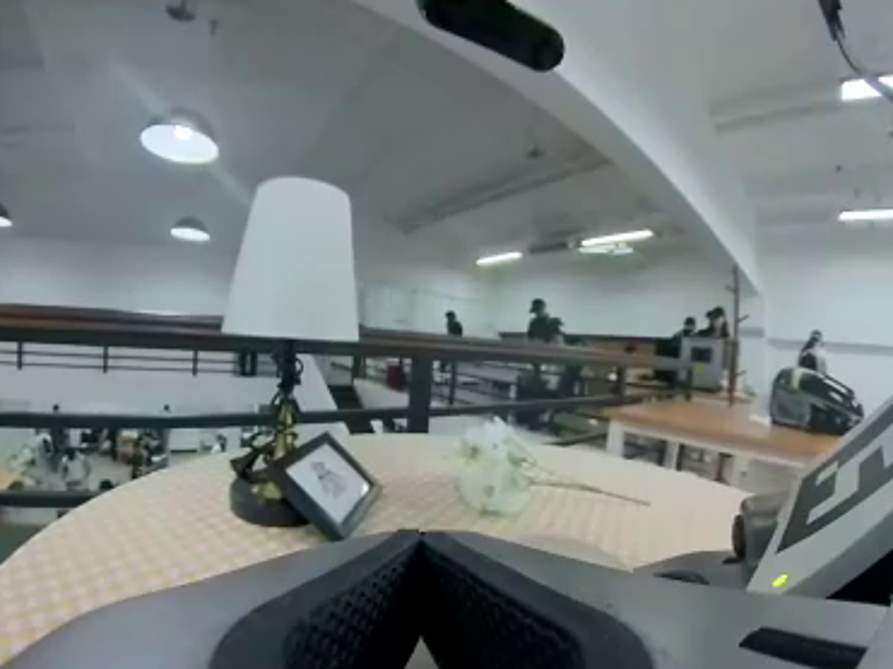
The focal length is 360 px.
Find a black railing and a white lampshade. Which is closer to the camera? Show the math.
Black railing: pixel (131, 338), depth ≈ 62.5 cm
White lampshade: pixel (292, 285), depth ≈ 34.3 cm
Comparison: 34.3 < 62.5
Answer: white lampshade
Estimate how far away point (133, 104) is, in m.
2.48
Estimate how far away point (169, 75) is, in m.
2.24
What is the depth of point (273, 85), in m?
2.61
